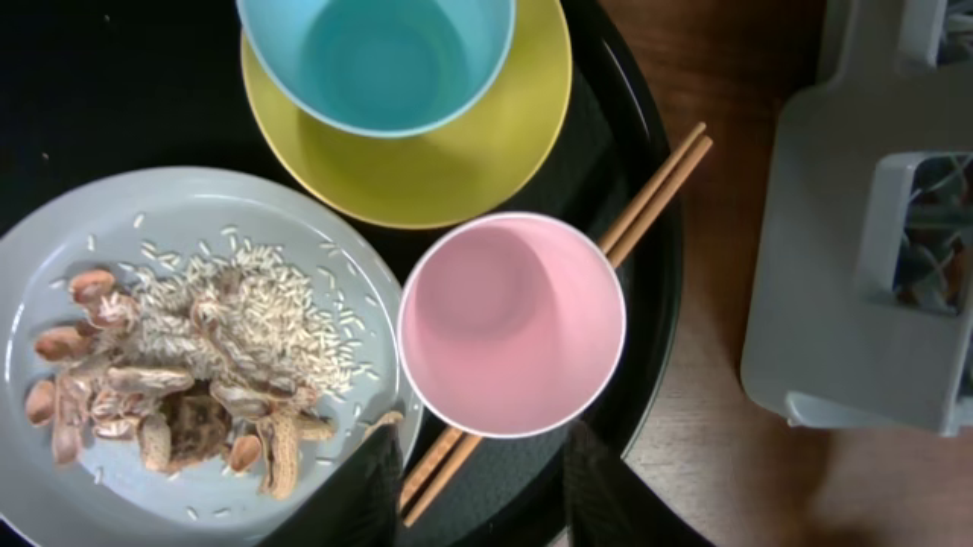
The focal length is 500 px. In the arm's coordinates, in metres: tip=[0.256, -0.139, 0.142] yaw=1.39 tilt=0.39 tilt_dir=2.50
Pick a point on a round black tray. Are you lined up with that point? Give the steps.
Round black tray: at (123, 101)
Going straight down, the gripper lands at: (434, 320)
Error right in the picture ≈ -0.131 m
Error up in the picture ≈ 0.092 m
Picture right, in the arm's axes = (cos(yaw), sin(yaw)) = (cos(1.39), sin(1.39)) = (0.180, 0.984)
Picture up, in the arm's axes = (-sin(yaw), cos(yaw)) = (-0.984, 0.180)
Move = error right * picture right + error up * picture up = -0.131 * (0.180, 0.984) + 0.092 * (-0.984, 0.180) = (-0.114, -0.112) m
New position = tip + move = (0.256, -0.139) + (-0.114, -0.112) = (0.142, -0.251) m
Distance to move = sqrt((-0.114)^2 + (-0.112)^2) = 0.160 m
Lined up (within 0.02 m)? 0.160 >= 0.02, so no
